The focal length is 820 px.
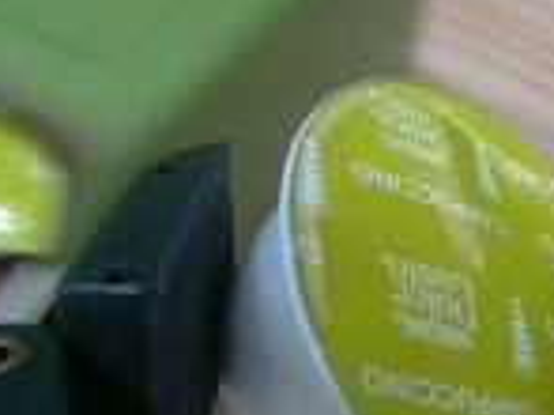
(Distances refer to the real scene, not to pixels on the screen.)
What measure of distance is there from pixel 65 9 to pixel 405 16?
9.8 centimetres

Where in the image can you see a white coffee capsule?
(442, 326)

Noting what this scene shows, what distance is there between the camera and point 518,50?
32.5 centimetres

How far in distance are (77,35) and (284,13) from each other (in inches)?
1.36

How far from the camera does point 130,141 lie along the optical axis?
0.382 feet

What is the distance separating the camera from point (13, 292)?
14.4 cm

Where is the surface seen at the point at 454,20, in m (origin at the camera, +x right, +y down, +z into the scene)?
(0.075, -0.078, 0.335)

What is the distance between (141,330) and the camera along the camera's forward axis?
0.221 feet

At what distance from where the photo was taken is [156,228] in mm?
75

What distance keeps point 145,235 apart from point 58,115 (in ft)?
0.18

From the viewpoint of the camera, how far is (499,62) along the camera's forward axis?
320mm

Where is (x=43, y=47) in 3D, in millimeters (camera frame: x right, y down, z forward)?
(-36, -25, 129)

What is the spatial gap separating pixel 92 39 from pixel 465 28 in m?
0.23

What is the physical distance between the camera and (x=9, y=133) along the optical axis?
0.590ft

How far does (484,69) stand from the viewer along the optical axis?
31.7 cm
